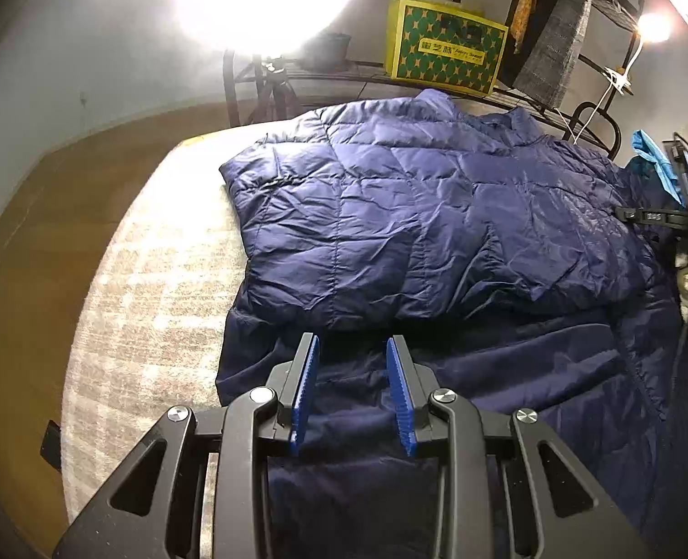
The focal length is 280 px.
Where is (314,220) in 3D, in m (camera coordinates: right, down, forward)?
(-0.019, -0.038, 0.177)

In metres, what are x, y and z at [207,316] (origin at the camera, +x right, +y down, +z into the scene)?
(-0.094, 0.026, 0.176)

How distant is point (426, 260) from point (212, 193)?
213 mm

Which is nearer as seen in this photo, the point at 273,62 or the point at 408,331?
the point at 408,331

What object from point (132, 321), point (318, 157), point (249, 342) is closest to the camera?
point (249, 342)

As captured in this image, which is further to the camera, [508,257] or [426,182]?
[426,182]

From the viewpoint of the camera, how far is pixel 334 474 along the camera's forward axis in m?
0.102

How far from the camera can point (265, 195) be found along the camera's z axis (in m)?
0.192

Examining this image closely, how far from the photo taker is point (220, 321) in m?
0.174

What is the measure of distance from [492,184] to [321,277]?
17.8cm

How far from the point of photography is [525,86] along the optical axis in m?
0.522

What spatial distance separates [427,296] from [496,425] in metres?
0.092

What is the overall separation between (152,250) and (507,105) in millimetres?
1008

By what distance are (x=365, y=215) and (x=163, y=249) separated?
17.7 centimetres

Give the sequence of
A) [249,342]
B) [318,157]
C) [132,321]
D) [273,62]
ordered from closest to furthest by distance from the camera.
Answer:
1. [249,342]
2. [132,321]
3. [318,157]
4. [273,62]

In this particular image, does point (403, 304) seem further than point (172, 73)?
No

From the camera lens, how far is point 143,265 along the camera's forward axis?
0.201m

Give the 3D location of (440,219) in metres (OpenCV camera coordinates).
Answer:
(0.065, -0.041, 0.178)

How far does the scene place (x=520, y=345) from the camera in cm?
13.8

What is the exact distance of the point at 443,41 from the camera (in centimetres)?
52.1

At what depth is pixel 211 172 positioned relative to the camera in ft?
0.875

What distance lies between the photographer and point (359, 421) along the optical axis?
0.120 metres

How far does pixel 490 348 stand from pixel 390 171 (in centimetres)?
15.4
